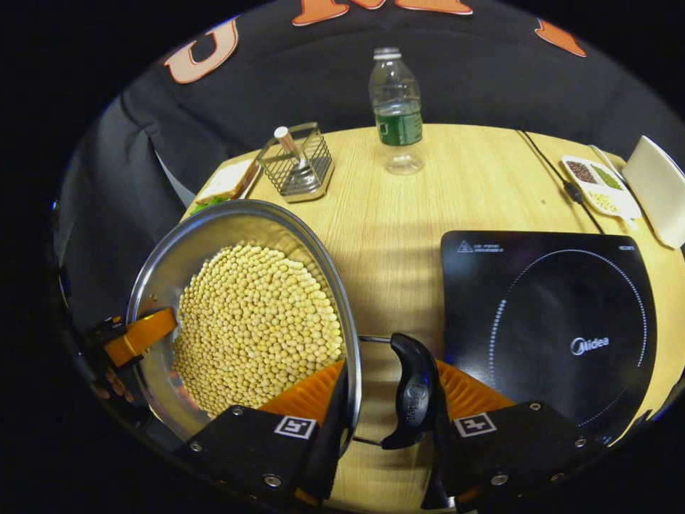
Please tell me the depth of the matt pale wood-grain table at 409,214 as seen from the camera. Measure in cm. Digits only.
25.6
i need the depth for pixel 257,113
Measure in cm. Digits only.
45.9
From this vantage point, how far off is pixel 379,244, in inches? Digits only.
9.7
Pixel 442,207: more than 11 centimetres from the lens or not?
Yes.
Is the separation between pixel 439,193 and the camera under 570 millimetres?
Yes.
